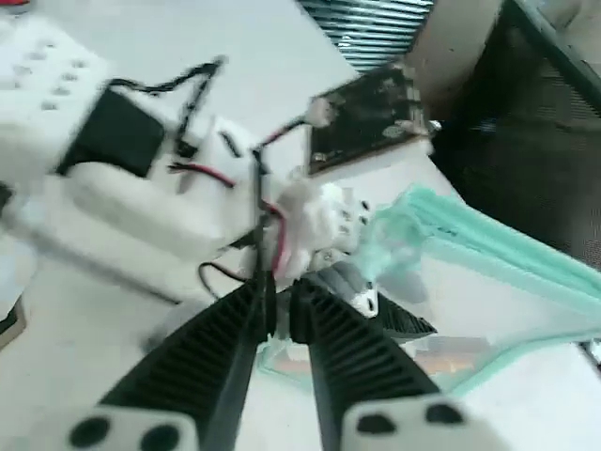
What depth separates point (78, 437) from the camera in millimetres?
71

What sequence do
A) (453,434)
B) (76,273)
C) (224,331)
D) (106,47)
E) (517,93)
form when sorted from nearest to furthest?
(453,434) → (224,331) → (76,273) → (106,47) → (517,93)

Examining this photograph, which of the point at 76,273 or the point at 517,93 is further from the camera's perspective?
the point at 517,93

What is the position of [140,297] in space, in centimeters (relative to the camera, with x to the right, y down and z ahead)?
(-12.0, 5.1, 30.3)

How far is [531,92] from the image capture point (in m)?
0.682

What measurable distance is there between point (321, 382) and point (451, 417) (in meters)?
0.028

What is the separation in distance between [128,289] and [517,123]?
66.1 centimetres

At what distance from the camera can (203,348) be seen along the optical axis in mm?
99

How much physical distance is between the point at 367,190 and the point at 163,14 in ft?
1.008

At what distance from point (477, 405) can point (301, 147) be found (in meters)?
0.304

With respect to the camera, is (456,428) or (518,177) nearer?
(456,428)

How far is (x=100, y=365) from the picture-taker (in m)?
0.269

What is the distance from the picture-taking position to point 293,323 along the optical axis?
123 millimetres

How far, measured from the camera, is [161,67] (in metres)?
0.438

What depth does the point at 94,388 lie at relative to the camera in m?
0.262

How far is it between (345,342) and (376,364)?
1.0cm

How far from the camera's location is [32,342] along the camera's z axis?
0.259 metres

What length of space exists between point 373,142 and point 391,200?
0.362 metres

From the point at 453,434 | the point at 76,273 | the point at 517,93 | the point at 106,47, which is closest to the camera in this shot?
the point at 453,434

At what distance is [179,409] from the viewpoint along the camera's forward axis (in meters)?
0.082

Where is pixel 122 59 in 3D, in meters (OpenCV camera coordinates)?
(-0.184, -0.164, 0.420)

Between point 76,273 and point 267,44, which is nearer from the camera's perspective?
point 76,273

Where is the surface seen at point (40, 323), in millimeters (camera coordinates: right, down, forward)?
(-168, 61, 267)
